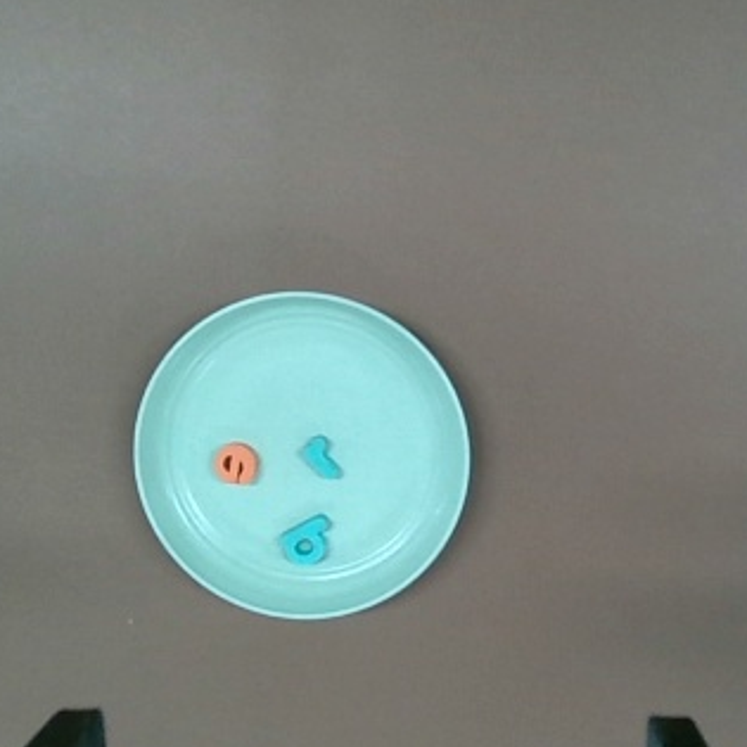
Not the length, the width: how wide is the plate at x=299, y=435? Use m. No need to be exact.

The span of the plate at x=299, y=435 from edge to edge is 0.20 m.

